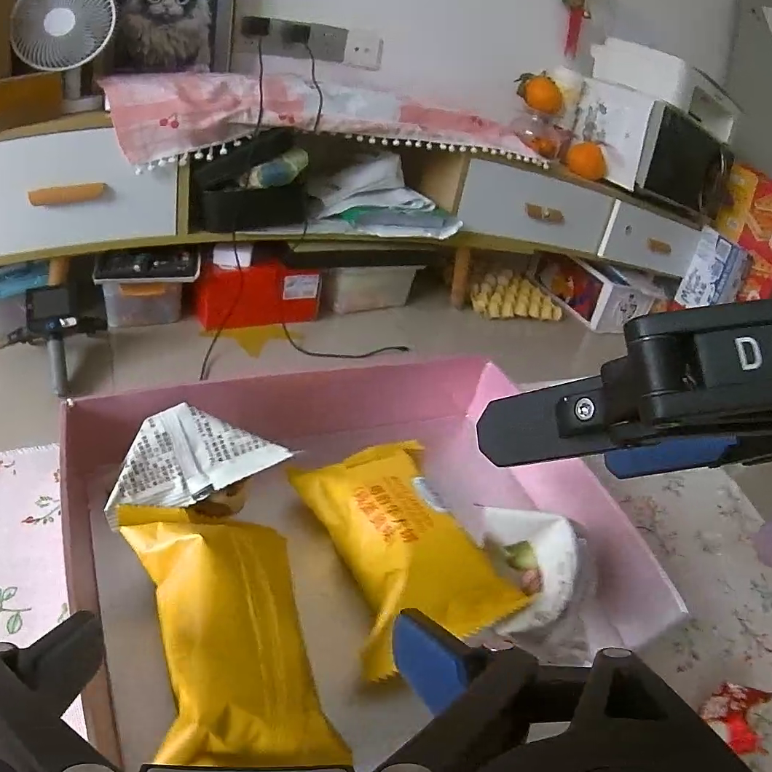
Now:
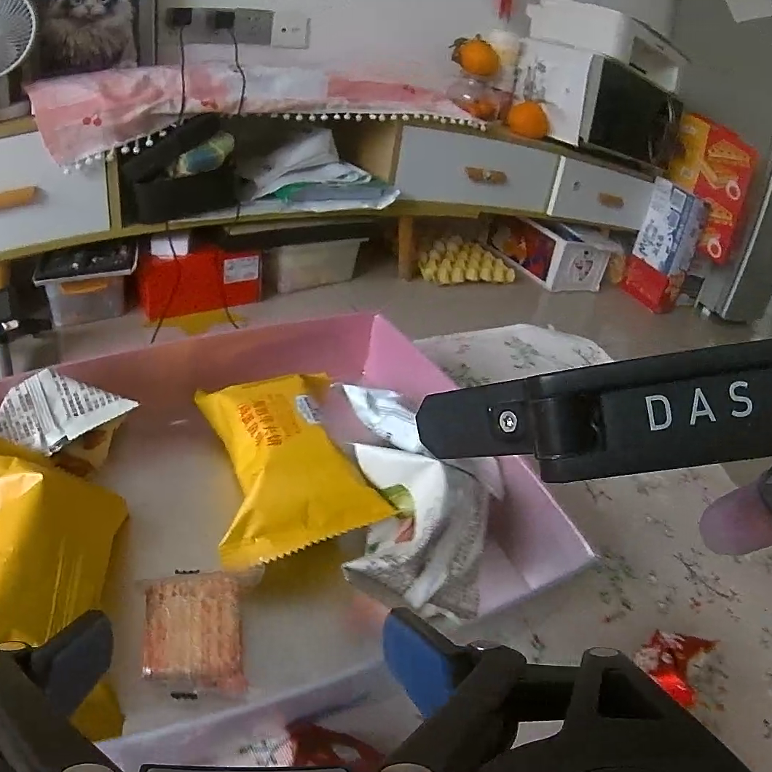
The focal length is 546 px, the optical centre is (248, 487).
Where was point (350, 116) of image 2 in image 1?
[421, 144]
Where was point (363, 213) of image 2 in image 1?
[425, 242]
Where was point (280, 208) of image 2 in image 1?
[346, 230]
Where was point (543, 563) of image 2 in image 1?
[635, 618]
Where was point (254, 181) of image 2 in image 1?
[321, 200]
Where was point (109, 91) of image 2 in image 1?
[186, 94]
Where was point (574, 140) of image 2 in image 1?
[629, 184]
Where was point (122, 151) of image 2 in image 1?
[196, 156]
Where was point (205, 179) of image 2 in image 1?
[273, 193]
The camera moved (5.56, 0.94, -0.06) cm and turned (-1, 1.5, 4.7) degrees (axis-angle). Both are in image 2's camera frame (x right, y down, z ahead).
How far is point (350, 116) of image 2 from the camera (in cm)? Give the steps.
In image 1: (421, 144)
Lens distortion: too large to triangulate
Depth by eye ≈ 79.5 cm
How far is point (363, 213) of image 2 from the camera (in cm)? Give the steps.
In image 1: (425, 242)
Lens distortion: too large to triangulate
Depth by eye ≈ 94.2 cm
